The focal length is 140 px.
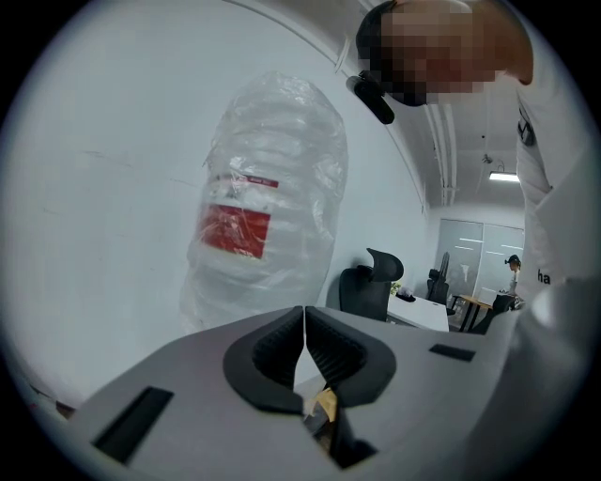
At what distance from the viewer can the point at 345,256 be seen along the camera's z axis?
0.689 meters

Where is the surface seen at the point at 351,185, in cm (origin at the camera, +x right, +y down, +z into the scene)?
(24.6, -26.5, 65.9)

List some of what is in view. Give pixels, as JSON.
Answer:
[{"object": "clear plastic wrap", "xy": [282, 142]}]

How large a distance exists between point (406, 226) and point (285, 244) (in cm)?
170.2

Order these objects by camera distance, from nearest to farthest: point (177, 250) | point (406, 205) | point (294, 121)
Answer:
1. point (294, 121)
2. point (177, 250)
3. point (406, 205)

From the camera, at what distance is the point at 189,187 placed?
272 mm

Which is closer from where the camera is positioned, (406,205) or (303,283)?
(303,283)

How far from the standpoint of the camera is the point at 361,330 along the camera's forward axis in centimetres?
6.8

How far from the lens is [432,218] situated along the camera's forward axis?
300.3 centimetres

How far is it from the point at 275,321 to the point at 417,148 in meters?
2.939

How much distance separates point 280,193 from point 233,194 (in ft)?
0.188

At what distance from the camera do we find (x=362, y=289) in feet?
2.347

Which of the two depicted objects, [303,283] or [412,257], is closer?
[303,283]

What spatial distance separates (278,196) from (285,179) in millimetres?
23

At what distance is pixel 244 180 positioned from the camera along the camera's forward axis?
0.155m

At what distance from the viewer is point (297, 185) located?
0.546 feet

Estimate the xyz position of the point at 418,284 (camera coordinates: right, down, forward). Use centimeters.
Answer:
(265.5, 104.2, 262.4)

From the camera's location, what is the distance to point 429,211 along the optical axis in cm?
289.7
